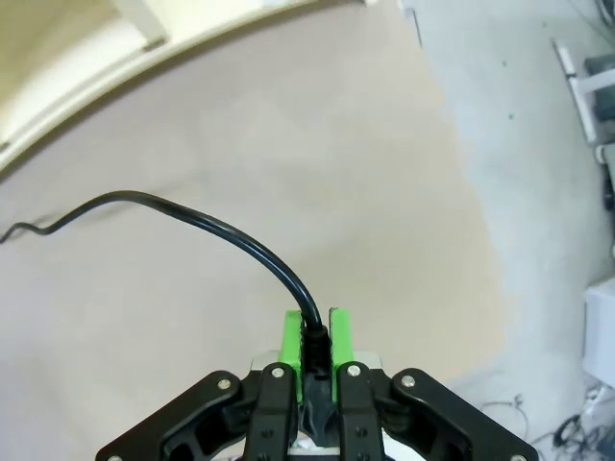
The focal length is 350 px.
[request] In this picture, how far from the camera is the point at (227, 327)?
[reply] About 13.1 in.
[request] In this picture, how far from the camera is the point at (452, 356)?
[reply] About 13.7 in.
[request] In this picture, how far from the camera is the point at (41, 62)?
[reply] About 9.0 in.
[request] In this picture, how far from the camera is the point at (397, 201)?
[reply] About 12.9 in.
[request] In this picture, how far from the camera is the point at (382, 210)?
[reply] About 12.9 in.
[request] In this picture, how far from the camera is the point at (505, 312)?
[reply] About 13.7 in.
